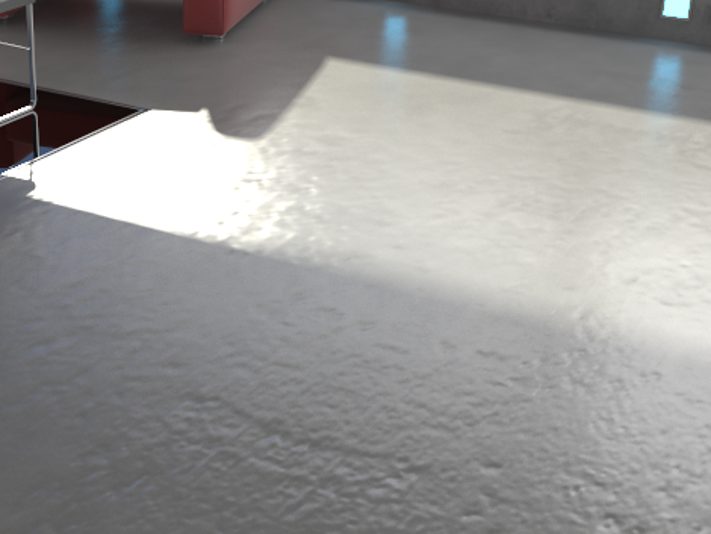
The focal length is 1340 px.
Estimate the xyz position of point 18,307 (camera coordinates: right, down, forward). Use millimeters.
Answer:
(-830, 102, 3249)

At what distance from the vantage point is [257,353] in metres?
3.11

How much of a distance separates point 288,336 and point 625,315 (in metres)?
0.85

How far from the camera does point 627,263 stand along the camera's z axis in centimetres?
369

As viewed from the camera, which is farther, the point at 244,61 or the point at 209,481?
the point at 244,61

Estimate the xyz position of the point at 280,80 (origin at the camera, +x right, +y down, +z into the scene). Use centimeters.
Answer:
(-29, -71, 510)

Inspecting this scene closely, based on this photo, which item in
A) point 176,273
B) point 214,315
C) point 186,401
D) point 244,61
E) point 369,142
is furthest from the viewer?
point 244,61

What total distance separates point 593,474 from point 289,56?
3039 millimetres

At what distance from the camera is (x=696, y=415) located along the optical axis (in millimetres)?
2977

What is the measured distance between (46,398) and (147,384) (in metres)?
0.23

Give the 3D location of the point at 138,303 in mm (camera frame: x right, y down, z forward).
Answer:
(-541, 91, 3310)

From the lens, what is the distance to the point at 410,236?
3.78 m

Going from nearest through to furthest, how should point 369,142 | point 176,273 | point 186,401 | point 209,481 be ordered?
point 209,481 < point 186,401 < point 176,273 < point 369,142

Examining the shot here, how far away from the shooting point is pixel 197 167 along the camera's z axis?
420cm

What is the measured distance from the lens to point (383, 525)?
253cm

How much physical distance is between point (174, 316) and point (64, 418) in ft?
1.74

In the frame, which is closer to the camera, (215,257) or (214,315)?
(214,315)

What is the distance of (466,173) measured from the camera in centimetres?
427

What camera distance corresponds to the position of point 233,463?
2.68 meters

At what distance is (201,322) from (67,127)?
154cm

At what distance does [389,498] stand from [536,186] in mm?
1789

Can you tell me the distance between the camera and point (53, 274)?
3432 mm

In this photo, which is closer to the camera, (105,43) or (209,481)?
(209,481)
